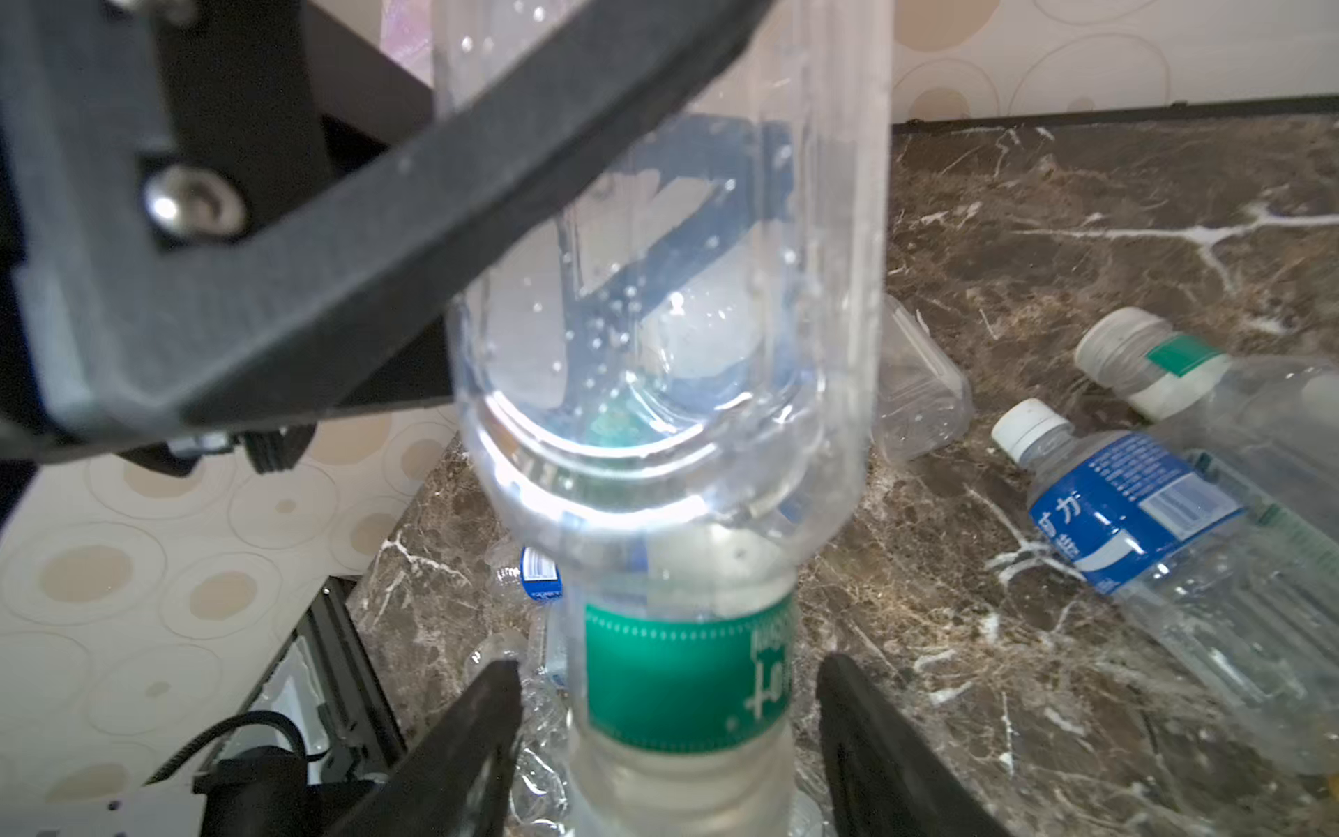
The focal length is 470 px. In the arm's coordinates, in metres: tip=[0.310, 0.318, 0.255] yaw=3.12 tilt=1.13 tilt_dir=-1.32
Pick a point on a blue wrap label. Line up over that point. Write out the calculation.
Blue wrap label: pixel (1132, 503)
Spot straight below the gripper: (872, 720)
Offset right in the image ≈ 0.138 m
Offset up in the image ≈ 0.070 m
Image right, in the arm's axes = (cos(yaw), sin(yaw)) = (cos(3.12), sin(3.12)) = (-1.000, 0.022)
Image up, in the arm's axes = (-sin(yaw), cos(yaw)) = (-0.022, -1.000)
Move = offset right × image right + offset up × image up = 0.138 × (-1.000, 0.022) + 0.070 × (-0.022, -1.000) = (-0.140, -0.067) m
New position = tip + move = (0.310, 0.318) + (-0.140, -0.067) = (0.170, 0.251) m
Length of the move = √((-0.140)² + (-0.067)²) = 0.155 m
Lined up already (within 0.02 m)? 0.155 ≥ 0.02, so no
